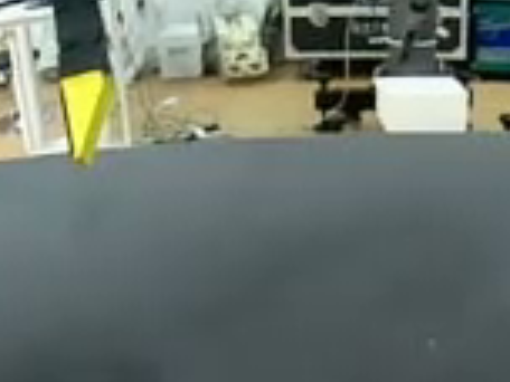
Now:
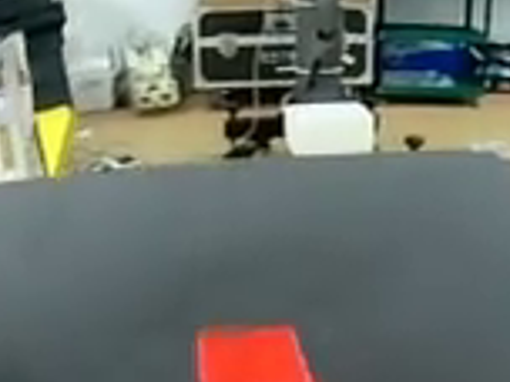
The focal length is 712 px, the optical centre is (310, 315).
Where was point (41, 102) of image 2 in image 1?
[69, 66]
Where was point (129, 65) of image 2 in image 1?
[218, 32]
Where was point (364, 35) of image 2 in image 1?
[458, 8]
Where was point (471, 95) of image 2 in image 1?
out of view
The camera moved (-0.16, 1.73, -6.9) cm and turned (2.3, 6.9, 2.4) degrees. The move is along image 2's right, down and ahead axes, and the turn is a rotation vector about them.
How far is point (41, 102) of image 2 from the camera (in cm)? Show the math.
In image 1: (69, 66)
Lens distortion: too large to triangulate
Depth: about 33.8 cm
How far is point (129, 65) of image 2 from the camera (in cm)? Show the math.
In image 1: (218, 32)
Lens distortion: too large to triangulate
Depth: about 369.9 cm
